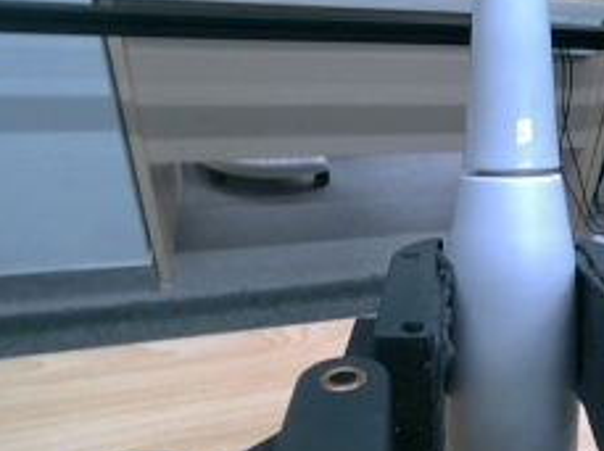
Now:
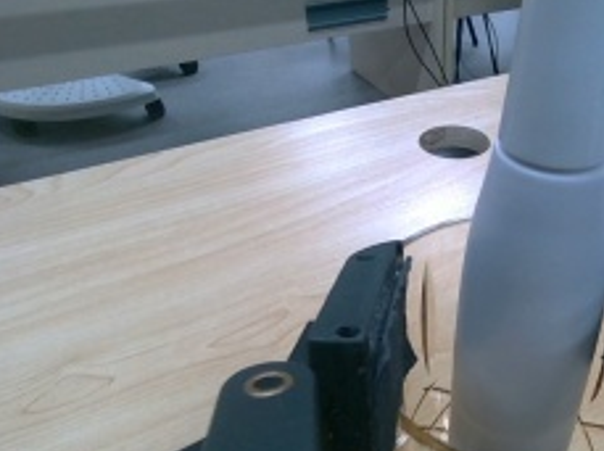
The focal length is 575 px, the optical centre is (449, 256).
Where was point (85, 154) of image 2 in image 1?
[259, 209]
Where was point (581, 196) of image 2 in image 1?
moved
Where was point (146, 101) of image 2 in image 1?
[316, 171]
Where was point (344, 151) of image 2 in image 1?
hidden
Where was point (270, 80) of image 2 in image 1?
[423, 167]
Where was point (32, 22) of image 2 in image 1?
[257, 111]
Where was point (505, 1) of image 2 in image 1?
out of view
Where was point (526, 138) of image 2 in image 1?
moved
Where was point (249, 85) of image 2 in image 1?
[404, 168]
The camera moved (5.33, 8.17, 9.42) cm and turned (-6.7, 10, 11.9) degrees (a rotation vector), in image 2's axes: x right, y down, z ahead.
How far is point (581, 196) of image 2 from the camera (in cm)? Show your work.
In image 1: it moved, so can't triangulate
Depth by eye ≈ 8.3 cm
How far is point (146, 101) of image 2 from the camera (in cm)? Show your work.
In image 1: (316, 171)
Lens distortion: small
Without the rotation = (316, 171) rotated by (6.7, -10, -11.9) degrees = (177, 137)
Shift in y = 137 − 101 = 36 px
Pixels from centre = 137 − 256 = -119 px
Depth = (focal length × move down − pixels from centre × move ahead) ÷ shift = (575 × 8.17 − (-119) × 9.42) ÷ 36 = (4697.75 − (-1120.98)) ÷ 36 = 5818.73 ÷ 36 = 161.6 cm
